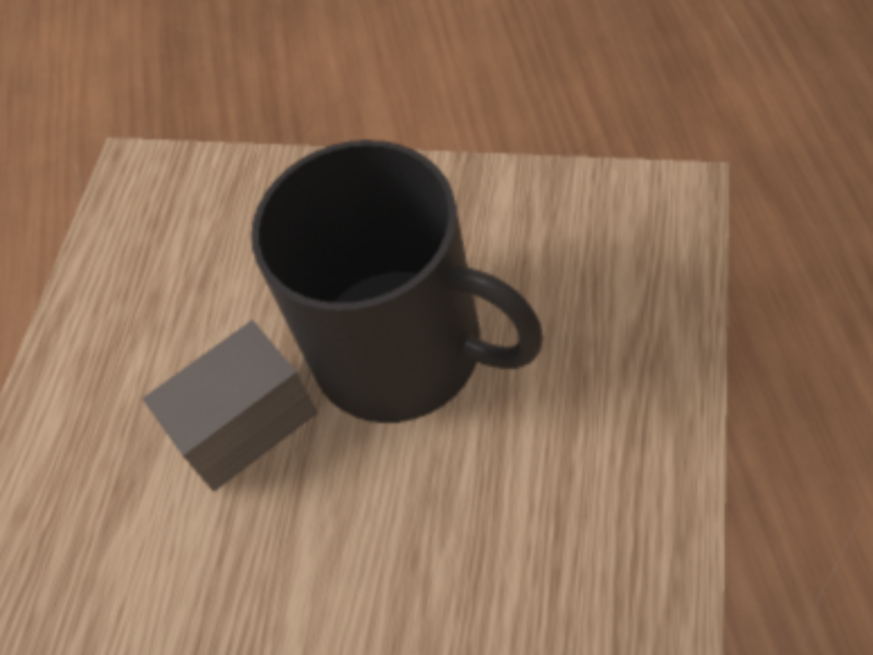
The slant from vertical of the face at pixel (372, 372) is 0°.
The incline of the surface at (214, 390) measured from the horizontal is 0°.
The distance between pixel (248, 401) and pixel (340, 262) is 0.085 metres.
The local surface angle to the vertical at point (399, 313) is 0°.
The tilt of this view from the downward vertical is 31°.
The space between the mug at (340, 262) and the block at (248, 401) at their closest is 0.007 metres.
